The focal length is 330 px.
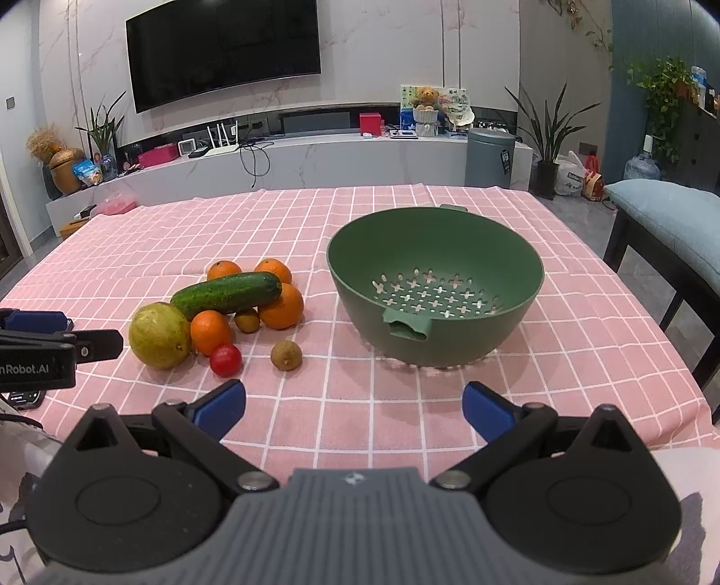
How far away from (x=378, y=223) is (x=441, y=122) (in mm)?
1709

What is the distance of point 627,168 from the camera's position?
1568 mm

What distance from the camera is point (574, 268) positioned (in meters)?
0.40

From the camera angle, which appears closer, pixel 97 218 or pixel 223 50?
pixel 97 218

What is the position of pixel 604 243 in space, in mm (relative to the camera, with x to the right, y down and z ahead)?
(1245, -300, 1338)

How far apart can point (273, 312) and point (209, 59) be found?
194.1cm

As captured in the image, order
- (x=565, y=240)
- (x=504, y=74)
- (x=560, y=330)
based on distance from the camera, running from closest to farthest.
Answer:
(x=560, y=330), (x=565, y=240), (x=504, y=74)

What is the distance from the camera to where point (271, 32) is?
1345mm

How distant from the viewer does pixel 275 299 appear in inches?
11.63

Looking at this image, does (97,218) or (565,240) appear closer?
(565,240)

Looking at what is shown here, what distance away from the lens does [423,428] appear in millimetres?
235

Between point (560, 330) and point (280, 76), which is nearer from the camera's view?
point (560, 330)

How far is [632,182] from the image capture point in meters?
0.49

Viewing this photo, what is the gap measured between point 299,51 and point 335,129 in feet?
1.77

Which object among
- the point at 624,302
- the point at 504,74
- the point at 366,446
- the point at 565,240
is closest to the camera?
the point at 366,446

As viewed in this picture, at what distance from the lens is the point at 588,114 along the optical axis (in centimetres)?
159.8

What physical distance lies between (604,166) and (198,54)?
9.070 ft

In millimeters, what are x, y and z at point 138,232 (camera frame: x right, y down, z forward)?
(-450, -146, 581)

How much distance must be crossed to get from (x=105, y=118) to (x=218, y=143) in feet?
3.17

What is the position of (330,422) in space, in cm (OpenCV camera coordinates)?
(-1.9, 9.0, 24.4)

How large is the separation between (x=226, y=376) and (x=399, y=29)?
6.528ft

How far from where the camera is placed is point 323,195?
2.097ft

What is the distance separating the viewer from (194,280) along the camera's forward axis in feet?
1.36
